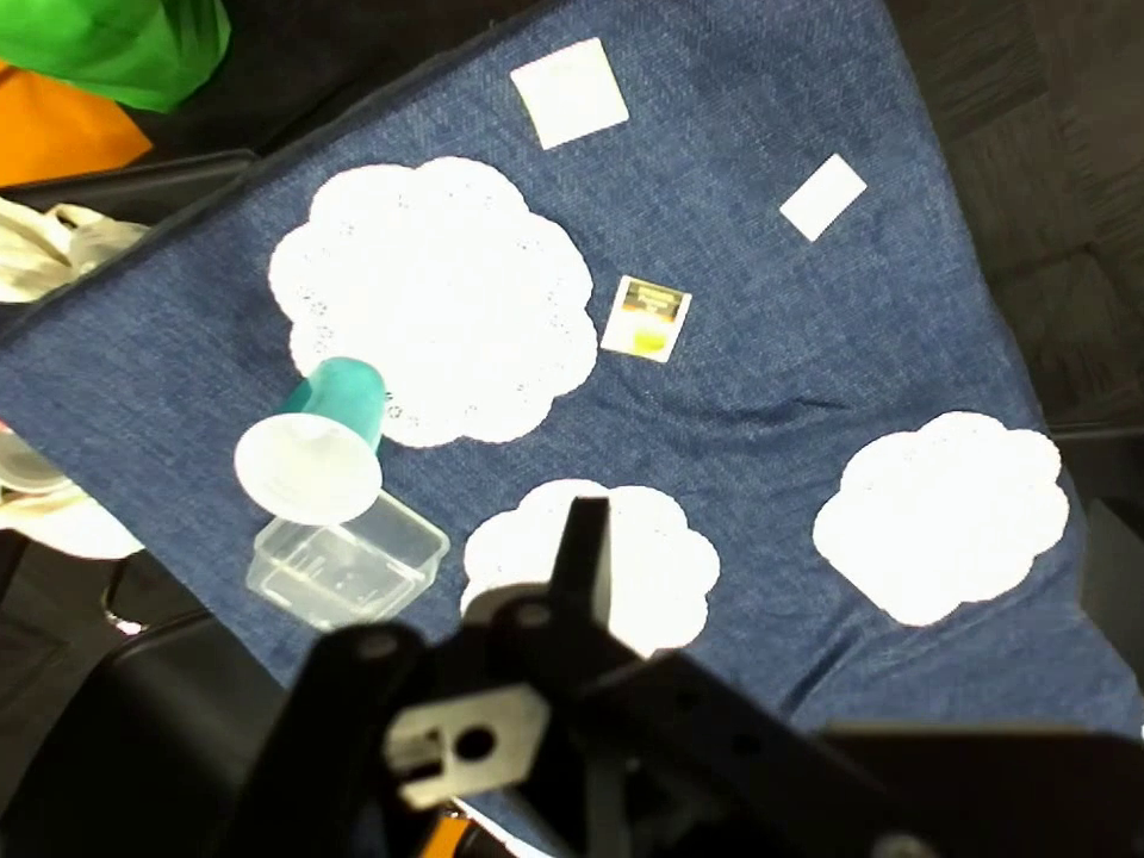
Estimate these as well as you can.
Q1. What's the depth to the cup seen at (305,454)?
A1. 64 centimetres

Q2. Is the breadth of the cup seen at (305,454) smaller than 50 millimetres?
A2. No

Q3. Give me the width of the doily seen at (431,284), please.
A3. 24 centimetres

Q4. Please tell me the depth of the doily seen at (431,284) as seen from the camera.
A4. 68 centimetres

